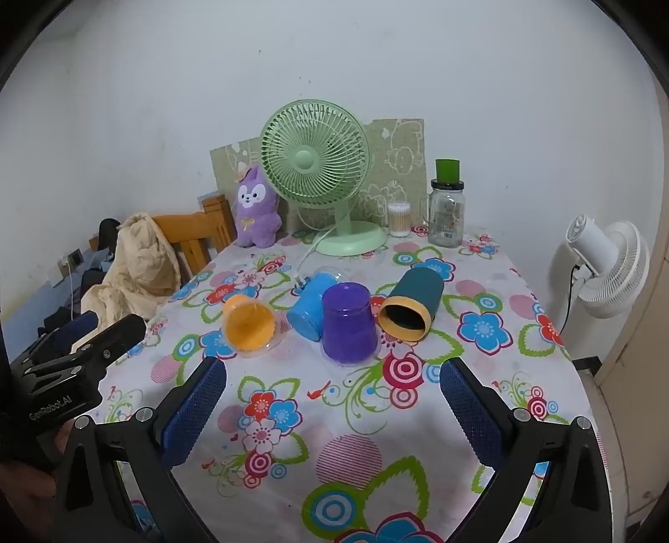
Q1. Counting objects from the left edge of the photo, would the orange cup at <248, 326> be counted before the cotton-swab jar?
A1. yes

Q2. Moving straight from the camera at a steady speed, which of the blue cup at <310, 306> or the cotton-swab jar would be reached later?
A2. the cotton-swab jar

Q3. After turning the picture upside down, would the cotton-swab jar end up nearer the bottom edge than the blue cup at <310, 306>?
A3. yes

